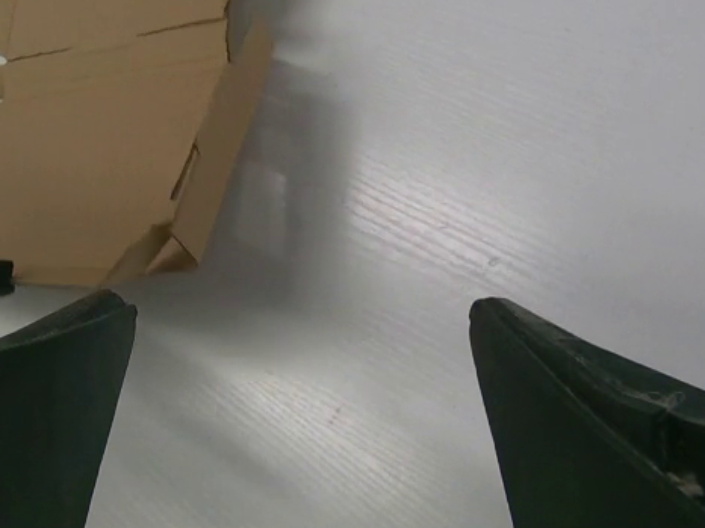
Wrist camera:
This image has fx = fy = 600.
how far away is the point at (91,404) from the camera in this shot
Maybe 11.9 cm.
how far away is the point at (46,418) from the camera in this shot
Maybe 9.9 cm.
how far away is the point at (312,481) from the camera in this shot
Maybe 31.9 cm.
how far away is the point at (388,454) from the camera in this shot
Maybe 30.9 cm.
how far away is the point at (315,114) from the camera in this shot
Maybe 34.5 cm.
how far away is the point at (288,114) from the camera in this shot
Maybe 35.1 cm.
